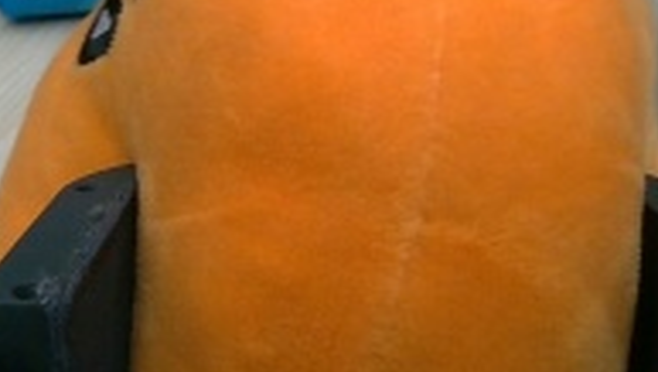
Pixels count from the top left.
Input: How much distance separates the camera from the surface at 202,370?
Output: 2.8 inches
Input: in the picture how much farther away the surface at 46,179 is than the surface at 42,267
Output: 1.0 inches
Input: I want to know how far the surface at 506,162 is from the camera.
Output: 2.8 inches
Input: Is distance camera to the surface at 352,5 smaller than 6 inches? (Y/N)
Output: Y
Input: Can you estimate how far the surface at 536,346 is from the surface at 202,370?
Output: 1.3 inches
